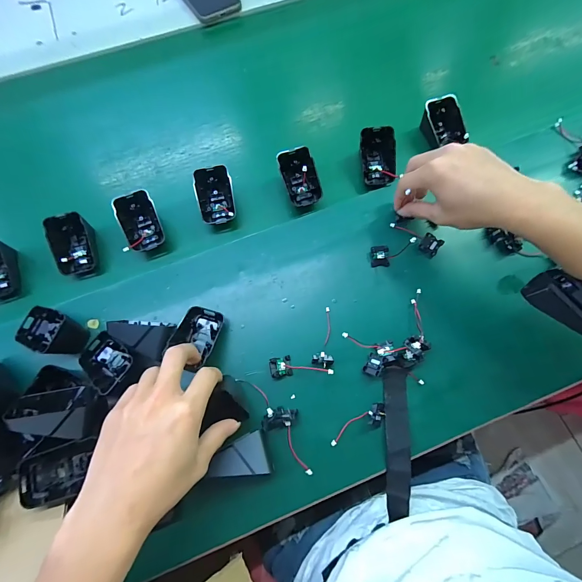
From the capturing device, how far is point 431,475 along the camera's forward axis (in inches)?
16.54

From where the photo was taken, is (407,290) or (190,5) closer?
(407,290)

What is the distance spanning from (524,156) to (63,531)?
2.173 ft

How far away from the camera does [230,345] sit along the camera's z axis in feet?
1.180

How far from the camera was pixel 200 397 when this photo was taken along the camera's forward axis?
0.838 feet

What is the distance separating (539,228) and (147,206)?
408 mm

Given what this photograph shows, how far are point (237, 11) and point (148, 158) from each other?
31.6 cm

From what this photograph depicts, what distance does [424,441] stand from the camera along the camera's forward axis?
0.328 meters

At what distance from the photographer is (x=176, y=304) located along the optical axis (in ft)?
1.227

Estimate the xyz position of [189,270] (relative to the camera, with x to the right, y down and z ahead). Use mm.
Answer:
(-124, -25, 387)

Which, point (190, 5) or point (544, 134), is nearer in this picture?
point (544, 134)

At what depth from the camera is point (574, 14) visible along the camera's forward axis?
79.3 cm

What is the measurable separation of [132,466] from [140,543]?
1.89 inches

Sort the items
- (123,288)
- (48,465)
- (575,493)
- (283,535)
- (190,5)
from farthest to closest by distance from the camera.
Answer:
(575,493)
(190,5)
(283,535)
(123,288)
(48,465)

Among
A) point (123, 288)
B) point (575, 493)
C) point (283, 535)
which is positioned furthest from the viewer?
point (575, 493)

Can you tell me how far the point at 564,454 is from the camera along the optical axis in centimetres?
97.2

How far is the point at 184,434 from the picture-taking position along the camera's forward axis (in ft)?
0.765

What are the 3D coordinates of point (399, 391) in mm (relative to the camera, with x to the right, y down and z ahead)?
(117, 109, 343)

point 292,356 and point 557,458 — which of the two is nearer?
point 292,356

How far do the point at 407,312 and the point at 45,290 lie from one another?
431 millimetres

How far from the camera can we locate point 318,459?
32.2 centimetres

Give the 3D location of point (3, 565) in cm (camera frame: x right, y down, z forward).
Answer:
(-27.1, 25.9, 29.9)

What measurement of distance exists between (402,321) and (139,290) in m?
0.310
